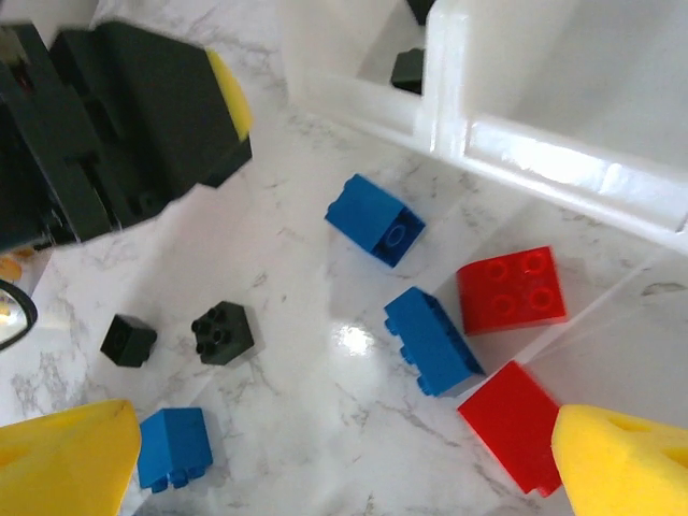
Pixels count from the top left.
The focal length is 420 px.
1. Suppose the robot picks up the blue lego near (367, 214), then the blue brick near (175, 457). Which way does its hand move between the picks, right or left?
Left
2. To help a person at the camera spot the red lego near (510, 413), should I tell them it's left or right of the blue brick near (175, 457)?
Right
3. To separate the red lego near (510, 413) from the blue lego near (367, 214) by inserting the gripper between them, on which side of the red lego near (510, 413) does it enter in the image, left or right?
Left
4. Sorting objects by depth in ascending order, with depth measured from the camera, which comes last, the blue brick near (175, 457) or the red lego near (510, 413)?
The blue brick
5. In top-left-origin pixel coordinates, is the y of the blue brick near (175, 457) minus the y of the blue lego near (367, 214) negative or positive?
Positive
